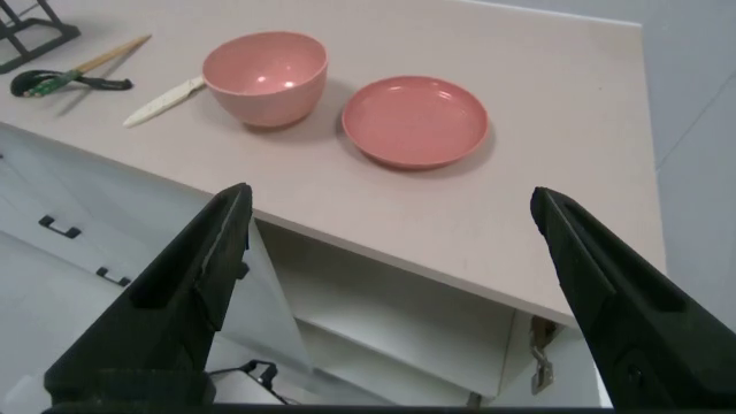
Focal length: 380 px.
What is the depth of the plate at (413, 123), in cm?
48.4
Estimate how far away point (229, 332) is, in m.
1.013
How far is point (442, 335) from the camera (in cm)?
70.0
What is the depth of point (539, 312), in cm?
34.2
